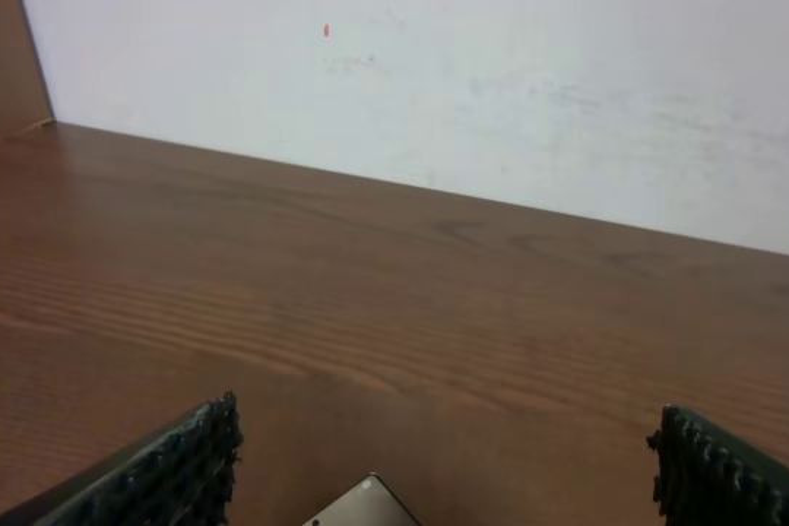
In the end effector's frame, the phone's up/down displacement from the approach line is 0.143m down.
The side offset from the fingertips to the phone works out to 0.047m left.
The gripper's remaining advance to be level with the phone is 0.091m.
